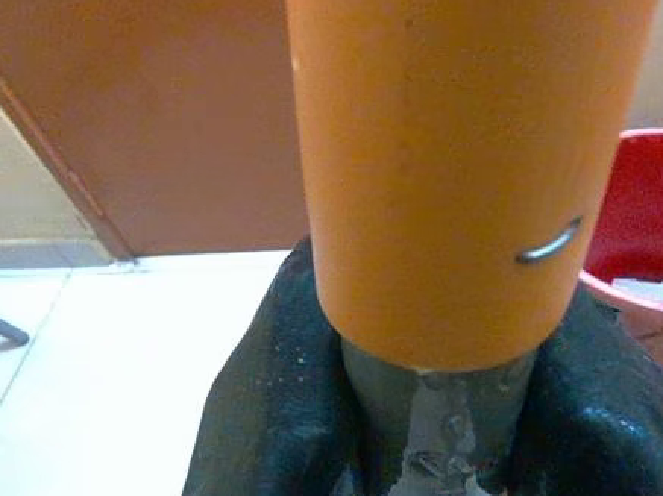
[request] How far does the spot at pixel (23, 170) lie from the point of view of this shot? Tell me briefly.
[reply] That's 103.2 cm.
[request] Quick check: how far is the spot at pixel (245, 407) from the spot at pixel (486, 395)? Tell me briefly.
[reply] Looks like 2.4 cm.
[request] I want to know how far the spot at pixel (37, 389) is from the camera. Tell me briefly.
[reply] Maybe 102.2 cm.
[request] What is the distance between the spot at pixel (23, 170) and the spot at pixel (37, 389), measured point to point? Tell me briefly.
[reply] Estimated: 35.7 cm.
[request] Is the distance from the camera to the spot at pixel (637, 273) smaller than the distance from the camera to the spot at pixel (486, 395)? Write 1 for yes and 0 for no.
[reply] 0
